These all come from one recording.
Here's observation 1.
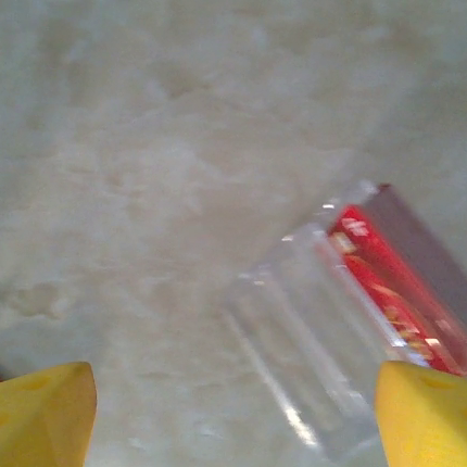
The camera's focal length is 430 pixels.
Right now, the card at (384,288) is 0.131 metres from the gripper tips.
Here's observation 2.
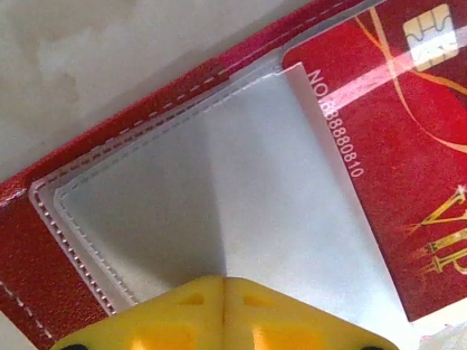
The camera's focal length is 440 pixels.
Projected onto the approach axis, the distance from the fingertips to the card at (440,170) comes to 0.015 metres.
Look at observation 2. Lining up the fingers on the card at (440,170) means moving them 0.048 metres right and 0.024 metres up.
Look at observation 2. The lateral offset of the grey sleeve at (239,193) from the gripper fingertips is 0.003 metres right.
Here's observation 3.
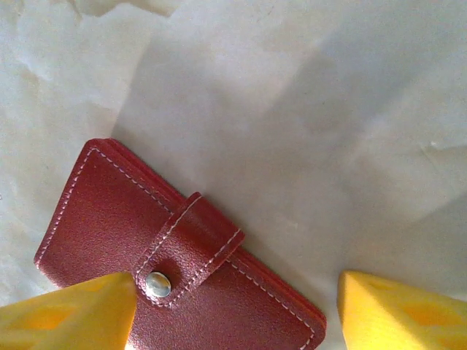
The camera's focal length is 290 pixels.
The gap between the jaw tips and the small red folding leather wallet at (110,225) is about 0.052 metres.
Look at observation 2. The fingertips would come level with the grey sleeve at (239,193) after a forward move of 0.008 metres.
